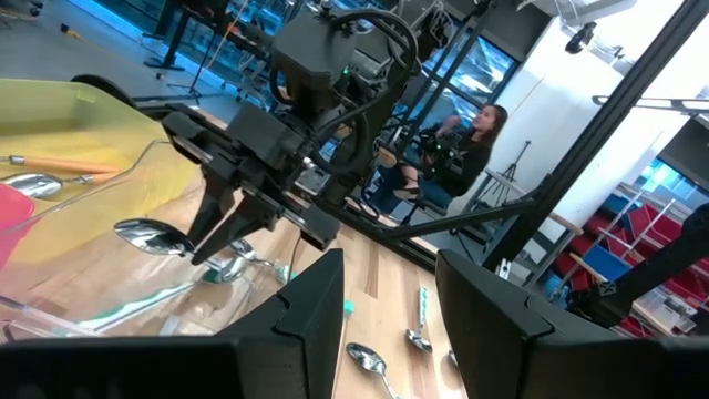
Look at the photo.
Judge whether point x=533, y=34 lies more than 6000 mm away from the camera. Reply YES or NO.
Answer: NO.
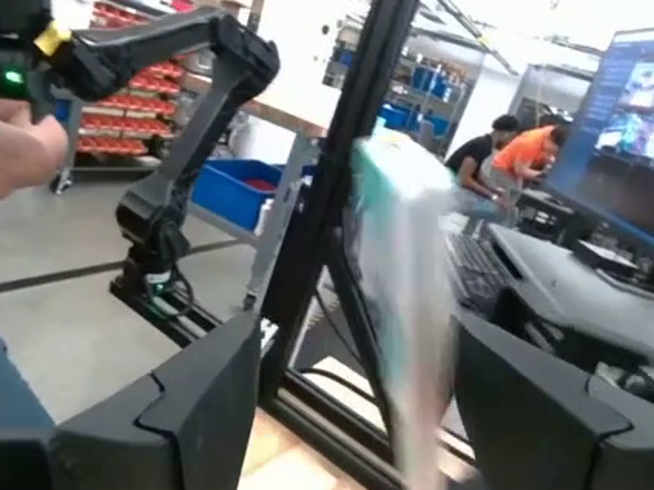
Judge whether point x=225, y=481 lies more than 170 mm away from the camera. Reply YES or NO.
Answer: NO.
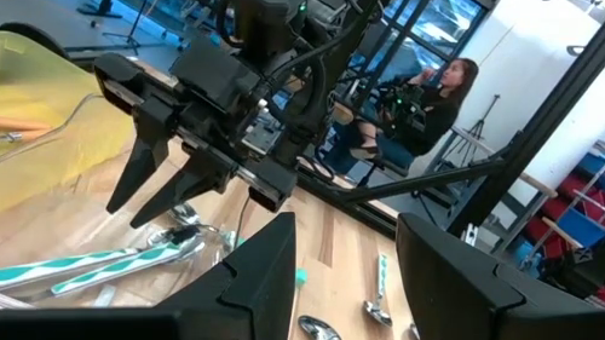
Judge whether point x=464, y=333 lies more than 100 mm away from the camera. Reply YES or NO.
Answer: NO.
